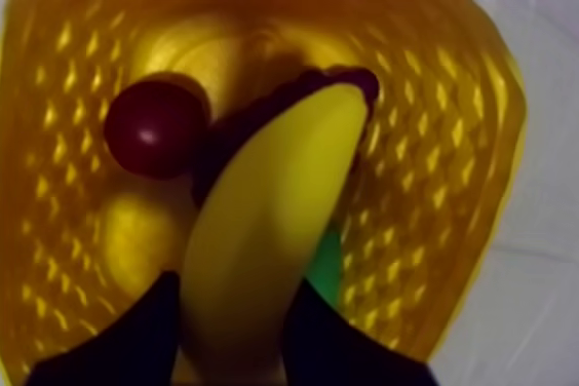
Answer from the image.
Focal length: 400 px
Prompt: In the robot's view, is the small red fruit at pixel (156, 122) wider than 8 cm?
Response: No.

Prompt: The yellow basket at pixel (88, 224) stays where it is. Does the small red fruit at pixel (156, 122) need to move up or down in the image to get there?
Response: Down.

Prompt: Would moving the small red fruit at pixel (156, 122) left or right bring it to the horizontal centre of the image?
Response: Right.

Prompt: Which side of the image should the yellow basket at pixel (88, 224) move toward to become horizontally centred?
Response: Right.

